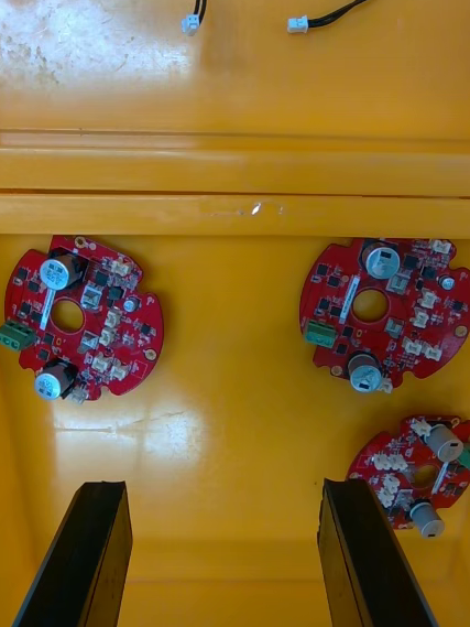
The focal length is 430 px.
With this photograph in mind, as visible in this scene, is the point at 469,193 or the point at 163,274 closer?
the point at 469,193

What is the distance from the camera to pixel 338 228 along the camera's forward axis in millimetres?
161

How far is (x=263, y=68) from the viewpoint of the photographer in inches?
7.72

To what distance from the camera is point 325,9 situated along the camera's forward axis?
187 millimetres

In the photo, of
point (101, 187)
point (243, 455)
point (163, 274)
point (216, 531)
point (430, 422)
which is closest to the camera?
point (101, 187)

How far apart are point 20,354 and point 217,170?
0.164m

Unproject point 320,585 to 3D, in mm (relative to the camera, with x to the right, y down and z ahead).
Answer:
(62, 197, 322)

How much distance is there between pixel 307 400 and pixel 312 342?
49 millimetres

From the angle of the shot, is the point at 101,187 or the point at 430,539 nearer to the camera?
the point at 101,187

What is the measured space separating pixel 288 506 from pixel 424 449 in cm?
9.7

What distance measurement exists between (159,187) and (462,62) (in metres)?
0.158

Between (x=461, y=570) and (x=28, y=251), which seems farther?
(x=461, y=570)

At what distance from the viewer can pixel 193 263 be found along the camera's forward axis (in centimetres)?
23.2

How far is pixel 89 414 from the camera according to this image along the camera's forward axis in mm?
267

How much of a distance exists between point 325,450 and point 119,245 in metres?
0.179

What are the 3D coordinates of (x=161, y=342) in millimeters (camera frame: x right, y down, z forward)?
(-39, 15, 232)

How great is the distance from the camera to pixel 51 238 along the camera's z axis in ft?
0.733

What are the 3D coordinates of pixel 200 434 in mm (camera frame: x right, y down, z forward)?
(-21, 75, 274)

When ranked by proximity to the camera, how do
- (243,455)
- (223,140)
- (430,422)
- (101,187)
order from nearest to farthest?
(101,187) → (223,140) → (430,422) → (243,455)

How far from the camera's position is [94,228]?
16.1 centimetres

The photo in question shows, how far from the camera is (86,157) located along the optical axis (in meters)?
0.150

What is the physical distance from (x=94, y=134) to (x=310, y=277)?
13.2 cm

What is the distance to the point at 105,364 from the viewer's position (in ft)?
0.777
